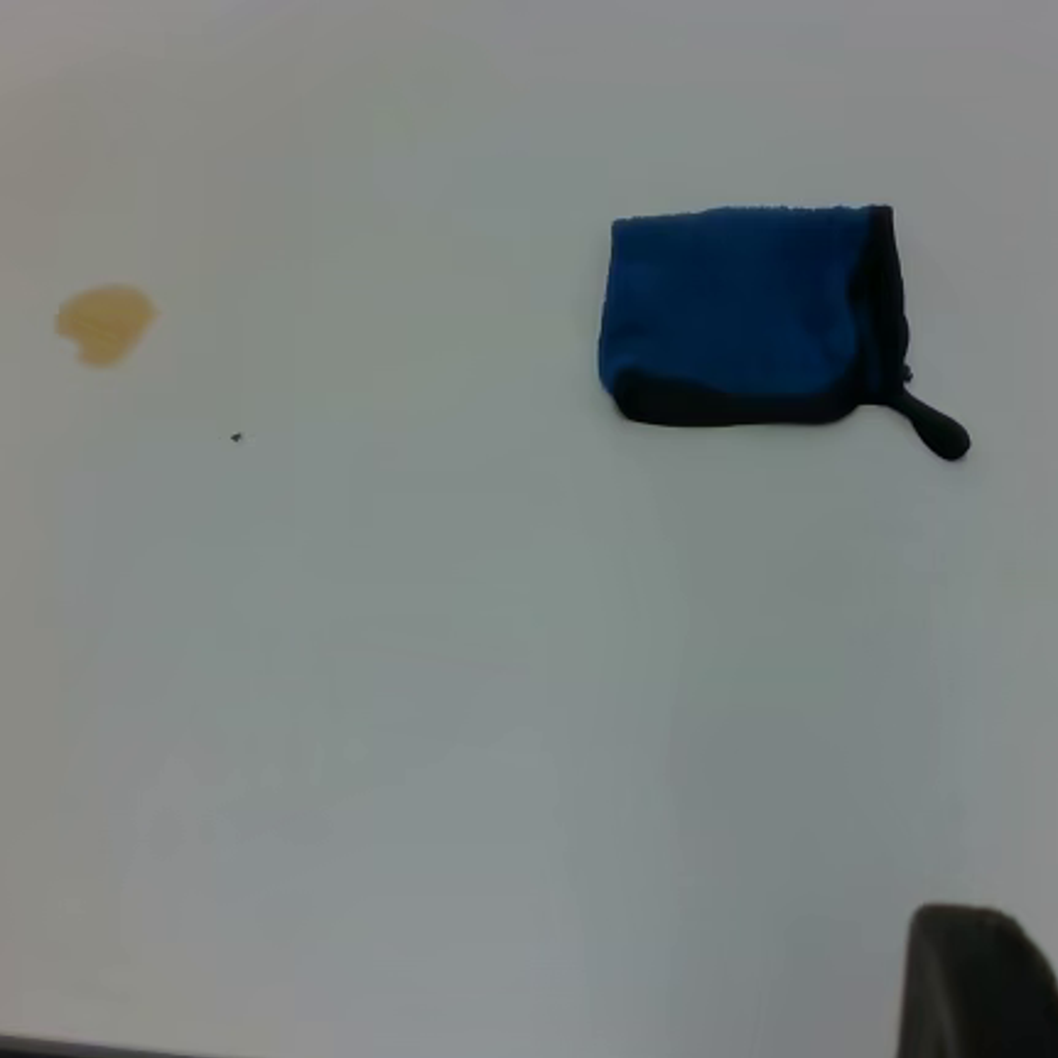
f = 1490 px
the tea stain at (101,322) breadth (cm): 4.0
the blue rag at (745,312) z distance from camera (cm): 62.2
